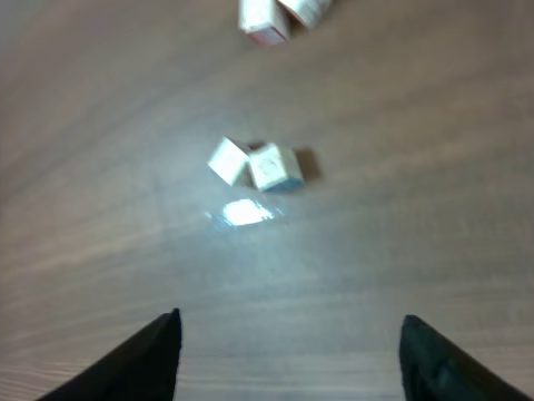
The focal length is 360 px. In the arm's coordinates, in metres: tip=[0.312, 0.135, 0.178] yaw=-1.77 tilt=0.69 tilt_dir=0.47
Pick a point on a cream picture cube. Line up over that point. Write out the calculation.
Cream picture cube: pixel (277, 176)
Where the gripper would land: (410, 269)
Error right in the picture ≈ -0.095 m
Error up in the picture ≈ 0.071 m
Picture right, in the arm's axes = (cos(yaw), sin(yaw)) = (cos(-1.77), sin(-1.77)) = (-0.198, -0.980)
Picture up, in the arm's axes = (-sin(yaw), cos(yaw)) = (0.980, -0.198)
Move = error right × picture right + error up × picture up = -0.095 × (-0.198, -0.980) + 0.071 × (0.980, -0.198) = (0.088, 0.079) m
Target = tip + move = (0.312, 0.135) + (0.088, 0.079) = (0.400, 0.214) m
Distance to move = √(0.088² + 0.079²) = 0.118 m
Lined up already (within 0.02 m)? 0.118 ≥ 0.02, so no
